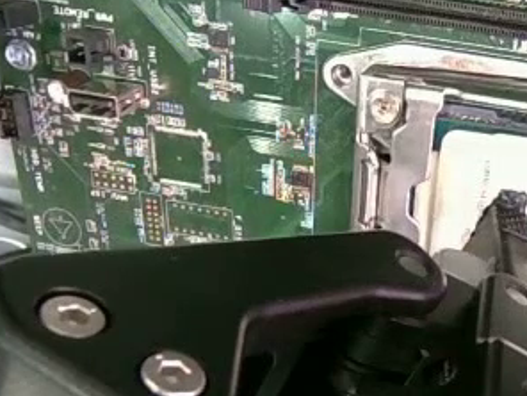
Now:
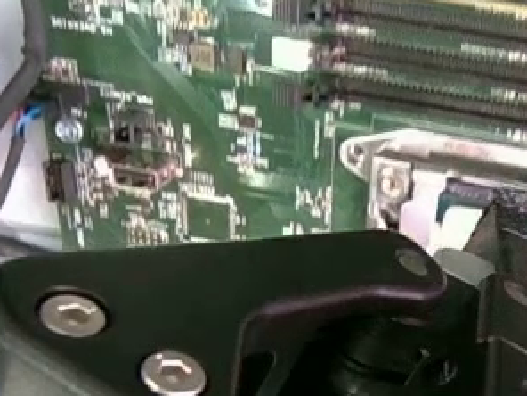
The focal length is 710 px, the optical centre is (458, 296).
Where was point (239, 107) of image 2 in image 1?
[210, 23]
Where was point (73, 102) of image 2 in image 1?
[24, 22]
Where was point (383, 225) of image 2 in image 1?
[374, 158]
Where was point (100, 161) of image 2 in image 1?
[55, 86]
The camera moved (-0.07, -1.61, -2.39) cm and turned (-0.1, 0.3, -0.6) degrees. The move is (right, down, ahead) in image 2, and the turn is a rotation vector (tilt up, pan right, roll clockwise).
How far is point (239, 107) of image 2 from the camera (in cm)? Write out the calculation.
Match in image 1: (210, 23)
Lens distortion: small
Without the rotation = (210, 23) rotated by (0.1, -0.3, 0.6) degrees = (209, 18)
Parallax in y = 18 − 107 = -89 px
Pixels from centre = 18 − 296 = -278 px
Depth = (focal length × move down − pixels from centre × move ahead) ÷ parallax = (710 × (-1.61) − (-278) × (-2.39)) ÷ (-89) = (-1143.1 − 664.42) ÷ (-89) = -1807.52 ÷ (-89) = 20.3 cm
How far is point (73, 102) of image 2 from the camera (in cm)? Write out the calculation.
Match in image 1: (24, 22)
Lens distortion: too large to triangulate
Depth by eye ≈ 20.4 cm
